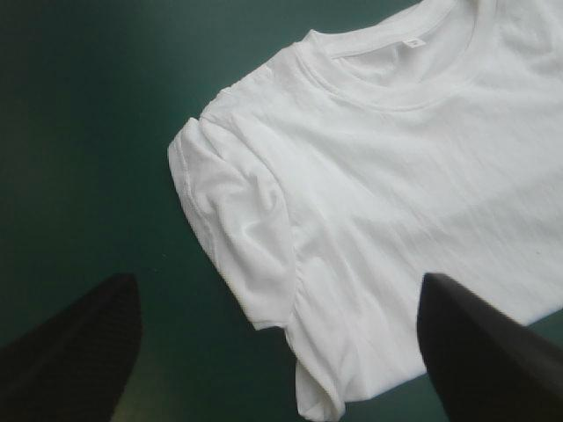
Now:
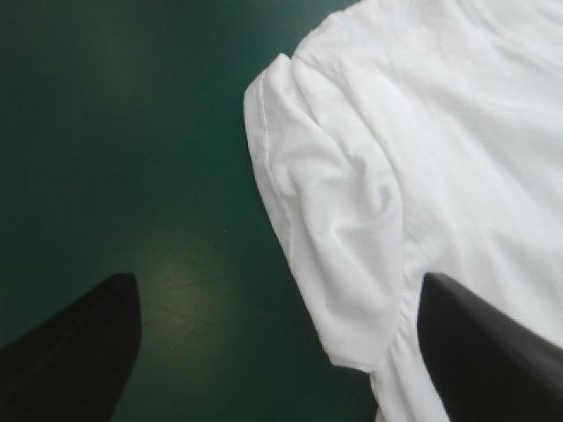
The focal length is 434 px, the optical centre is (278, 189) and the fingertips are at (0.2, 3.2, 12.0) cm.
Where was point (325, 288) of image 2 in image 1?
[243, 272]
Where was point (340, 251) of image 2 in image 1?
[250, 242]
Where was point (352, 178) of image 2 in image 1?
[250, 190]
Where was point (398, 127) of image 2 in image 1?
[276, 153]
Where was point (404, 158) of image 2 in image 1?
[283, 172]
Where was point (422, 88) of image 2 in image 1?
[289, 128]
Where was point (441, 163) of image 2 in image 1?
[308, 174]
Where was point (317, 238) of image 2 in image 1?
[232, 235]
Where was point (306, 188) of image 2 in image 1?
[220, 203]
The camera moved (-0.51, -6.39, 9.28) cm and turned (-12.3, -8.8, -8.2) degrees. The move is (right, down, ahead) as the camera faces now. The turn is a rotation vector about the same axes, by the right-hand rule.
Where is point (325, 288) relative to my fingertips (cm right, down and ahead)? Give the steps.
Match in image 1: (243, 272)
Lens distortion: small
Corrected for the turn = (243, 272) rotated by (12.3, 8.8, 8.2) degrees = (305, 177)
Disparity in y = 177 − 288 = -111 px
Pixels from centre = 177 − 189 = -12 px
Depth = (focal length × move down − pixels from centre × move ahead) ÷ disparity = (434 × (-6.39) − (-12) × 9.28) ÷ (-111) = (-2773.26 − (-111.36)) ÷ (-111) = -2661.9 ÷ (-111) = 24.0 cm
Right of the camera = (x − centre x) × depth ÷ focal length = (325 − 278) × 24.0 ÷ 434 = 2.6 cm
Down from the camera = (y − centre y) × depth ÷ focal length = (288 − 189) × 24.0 ÷ 434 = 5.5 cm
From the fingertips = (right, down, depth) − fingertips = (2.6, 5.5, 24.0) − (0.2, 3.2, 12.0) = (2.4, 2.3, 12.0) cm
Between the fingers? no
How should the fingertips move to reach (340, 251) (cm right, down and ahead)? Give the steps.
Match in image 1: (250, 242)
Lens distortion: small
Corrected for the turn = (250, 242) rotated by (12.3, 8.8, 8.2) degrees = (316, 149)
Disparity in y = 149 − 251 = -102 px
Pixels from centre = 149 − 189 = -40 px
Depth = (focal length × move down − pixels from centre × move ahead) ÷ disparity = (434 × (-6.39) − (-40) × 9.28) ÷ (-102) = (-2773.26 − (-371.2)) ÷ (-102) = -2402.06 ÷ (-102) = 23.5 cm
Right of the camera = (x − centre x) × depth ÷ focal length = (340 − 278) × 23.5 ÷ 434 = 3.4 cm
Down from the camera = (y − centre y) × depth ÷ focal length = (251 − 189) × 23.5 ÷ 434 = 3.4 cm
From the fingertips = (right, down, depth) − fingertips = (3.4, 3.4, 23.5) − (0.2, 3.2, 12.0) = (3.2, 0.2, 11.5) cm
Between the fingers? no
